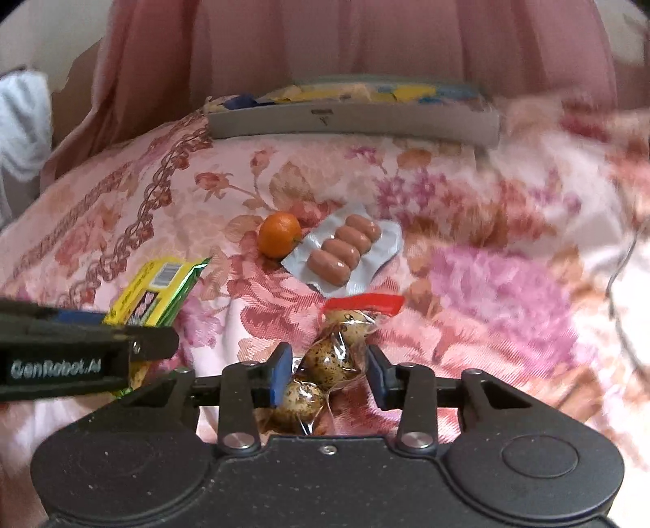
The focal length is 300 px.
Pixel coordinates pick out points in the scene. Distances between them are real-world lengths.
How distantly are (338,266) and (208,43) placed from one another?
1.919 ft

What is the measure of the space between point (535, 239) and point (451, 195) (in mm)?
86

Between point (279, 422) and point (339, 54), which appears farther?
point (339, 54)

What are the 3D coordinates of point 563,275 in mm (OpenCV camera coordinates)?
(201, -4, 202)

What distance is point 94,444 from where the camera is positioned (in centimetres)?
4.3

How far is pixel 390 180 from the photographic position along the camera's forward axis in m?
0.260

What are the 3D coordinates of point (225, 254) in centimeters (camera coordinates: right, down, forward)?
(-8.6, -2.2, 24.7)

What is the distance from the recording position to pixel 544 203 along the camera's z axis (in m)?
0.223

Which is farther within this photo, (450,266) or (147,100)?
(147,100)

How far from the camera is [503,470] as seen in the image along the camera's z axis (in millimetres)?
42

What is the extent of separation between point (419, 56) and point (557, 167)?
1.355 feet

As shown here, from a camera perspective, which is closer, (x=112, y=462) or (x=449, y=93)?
(x=112, y=462)

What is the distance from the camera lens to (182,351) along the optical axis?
176 millimetres

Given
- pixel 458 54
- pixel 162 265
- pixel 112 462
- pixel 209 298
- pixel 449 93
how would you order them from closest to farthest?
1. pixel 112 462
2. pixel 162 265
3. pixel 209 298
4. pixel 449 93
5. pixel 458 54

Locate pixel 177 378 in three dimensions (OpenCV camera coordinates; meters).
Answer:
(-0.046, 0.030, 0.082)

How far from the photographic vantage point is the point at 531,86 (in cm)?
39.9

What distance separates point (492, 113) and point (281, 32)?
1.734 feet

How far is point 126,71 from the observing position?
1.321 feet

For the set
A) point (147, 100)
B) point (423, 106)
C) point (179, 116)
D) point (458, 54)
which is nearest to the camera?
point (423, 106)

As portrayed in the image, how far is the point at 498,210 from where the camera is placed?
23.0cm

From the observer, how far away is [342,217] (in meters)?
0.257

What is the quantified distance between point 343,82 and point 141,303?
508mm

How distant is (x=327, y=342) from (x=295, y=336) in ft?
0.201
